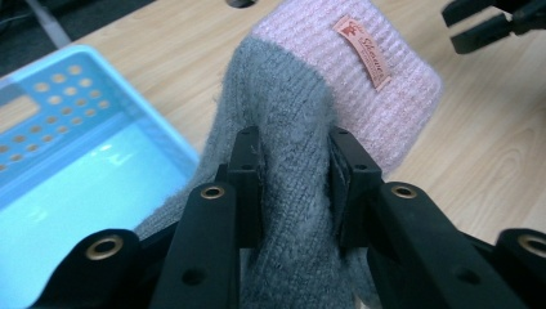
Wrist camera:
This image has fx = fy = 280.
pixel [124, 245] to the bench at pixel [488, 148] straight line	0.347 m
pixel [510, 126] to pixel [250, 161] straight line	0.348 m
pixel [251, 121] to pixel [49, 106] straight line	0.237 m
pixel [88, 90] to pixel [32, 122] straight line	0.053 m
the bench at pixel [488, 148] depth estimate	0.291 m
